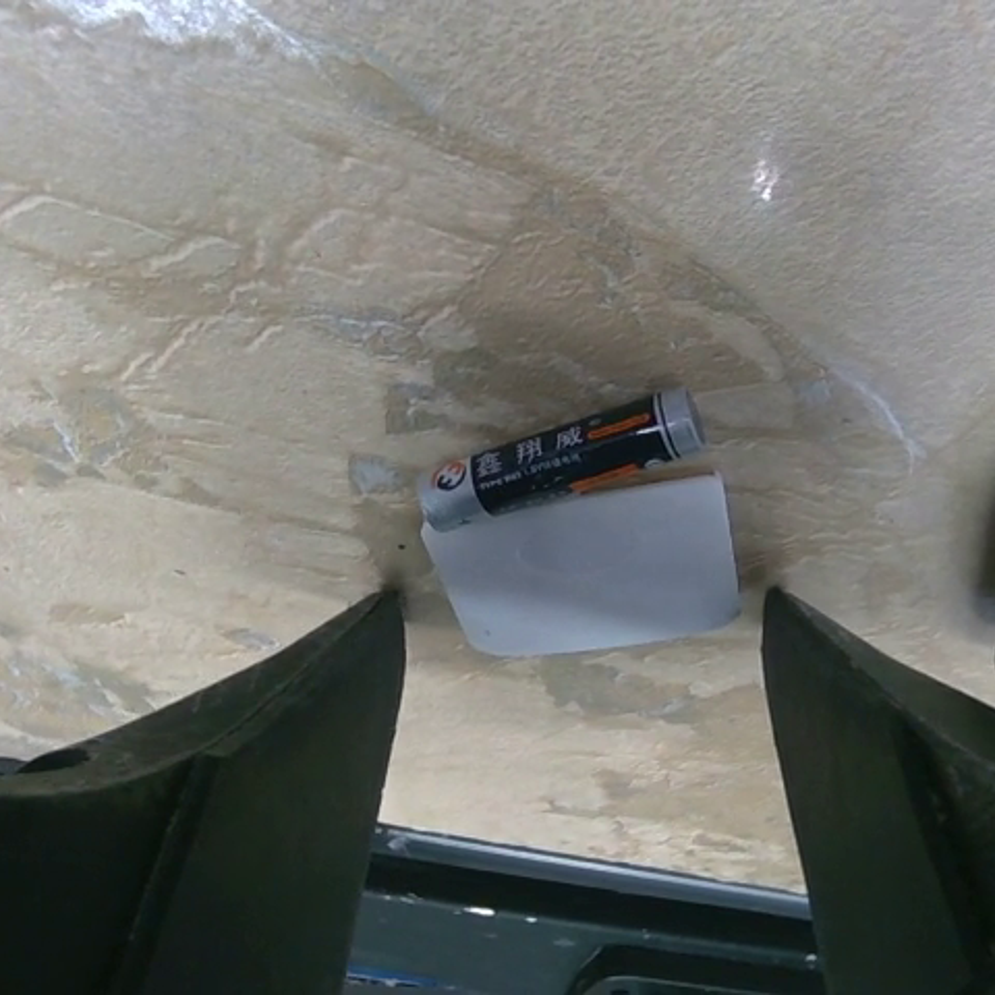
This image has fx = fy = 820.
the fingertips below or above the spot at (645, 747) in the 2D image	above
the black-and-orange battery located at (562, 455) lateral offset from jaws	left: 0.2 cm
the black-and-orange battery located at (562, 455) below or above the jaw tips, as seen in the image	above
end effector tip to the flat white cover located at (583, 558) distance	1.7 cm
